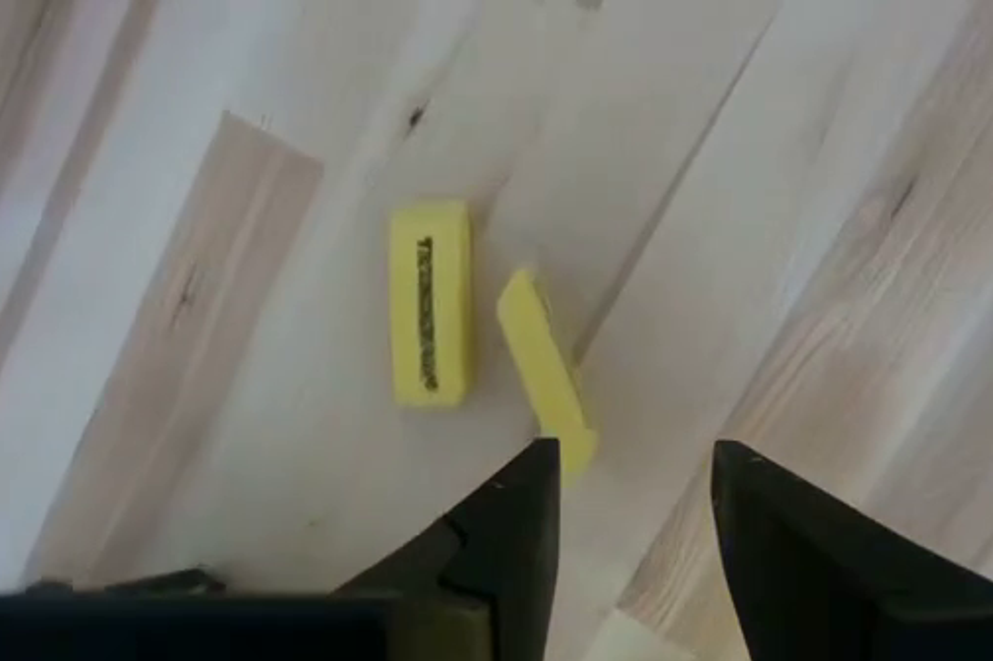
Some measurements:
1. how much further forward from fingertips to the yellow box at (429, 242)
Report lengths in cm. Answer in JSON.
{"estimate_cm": 8.1}
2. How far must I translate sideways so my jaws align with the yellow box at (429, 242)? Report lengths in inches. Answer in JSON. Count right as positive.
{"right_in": -2.0}
